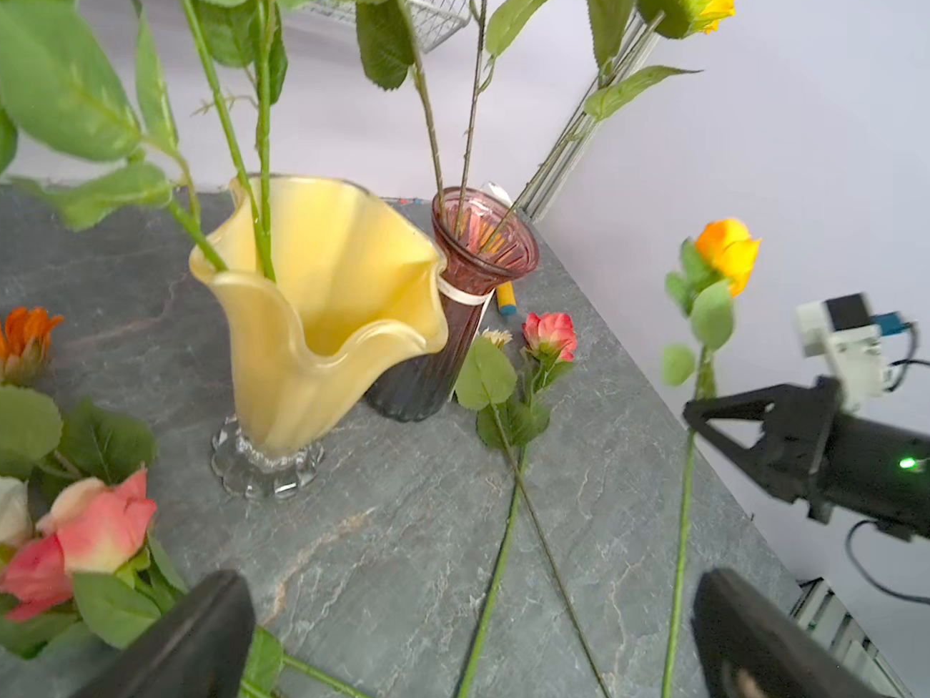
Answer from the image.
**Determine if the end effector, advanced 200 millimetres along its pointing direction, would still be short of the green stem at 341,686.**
no

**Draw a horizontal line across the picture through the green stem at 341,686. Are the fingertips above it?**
yes

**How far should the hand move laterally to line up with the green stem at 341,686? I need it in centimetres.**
left 8.5 centimetres

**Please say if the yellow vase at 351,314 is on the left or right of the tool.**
left

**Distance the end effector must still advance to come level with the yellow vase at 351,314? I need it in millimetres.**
248 millimetres

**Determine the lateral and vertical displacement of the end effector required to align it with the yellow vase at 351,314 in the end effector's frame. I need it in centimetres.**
left 8.0 centimetres, down 6.4 centimetres

